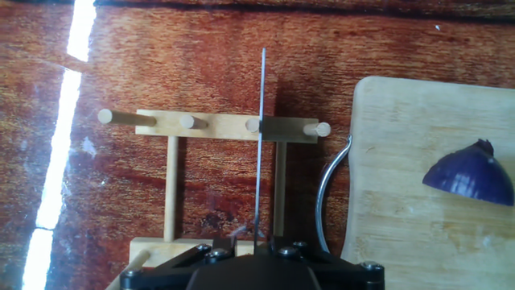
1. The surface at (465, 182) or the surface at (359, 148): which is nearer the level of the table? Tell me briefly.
The one that's lower is the surface at (359, 148).
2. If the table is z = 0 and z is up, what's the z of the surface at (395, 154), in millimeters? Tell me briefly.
Measured up from the table, the surface at (395, 154) is at 17 mm.
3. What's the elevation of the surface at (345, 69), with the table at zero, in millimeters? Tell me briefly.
Measured up from the table, the surface at (345, 69) is at 0 mm.
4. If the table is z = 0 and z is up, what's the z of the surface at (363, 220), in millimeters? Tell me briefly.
Measured up from the table, the surface at (363, 220) is at 16 mm.
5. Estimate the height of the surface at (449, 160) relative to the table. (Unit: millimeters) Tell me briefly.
The surface at (449, 160) is 26 mm above the table.
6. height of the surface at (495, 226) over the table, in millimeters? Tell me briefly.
Measured up from the table, the surface at (495, 226) is at 17 mm.
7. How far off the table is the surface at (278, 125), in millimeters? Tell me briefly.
Measured up from the table, the surface at (278, 125) is at 17 mm.
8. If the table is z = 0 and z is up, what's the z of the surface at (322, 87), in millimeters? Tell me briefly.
The surface at (322, 87) is 0 mm above the table.
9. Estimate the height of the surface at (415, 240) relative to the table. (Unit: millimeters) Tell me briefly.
The surface at (415, 240) is 17 mm above the table.
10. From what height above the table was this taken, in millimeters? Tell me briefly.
The camera is 326 mm above the table.
